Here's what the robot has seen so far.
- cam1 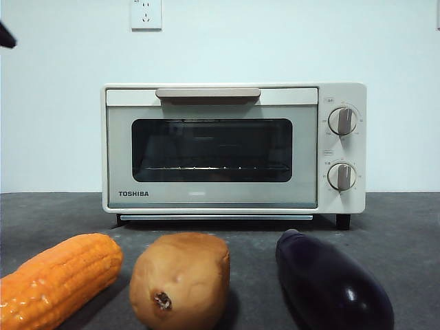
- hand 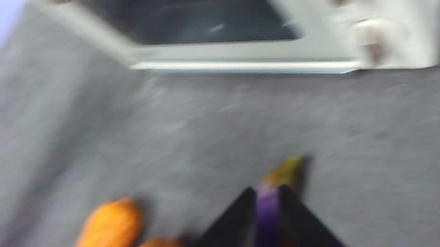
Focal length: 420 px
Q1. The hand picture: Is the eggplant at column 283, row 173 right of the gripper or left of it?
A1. right

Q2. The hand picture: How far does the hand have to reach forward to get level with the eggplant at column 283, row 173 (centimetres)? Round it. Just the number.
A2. 22

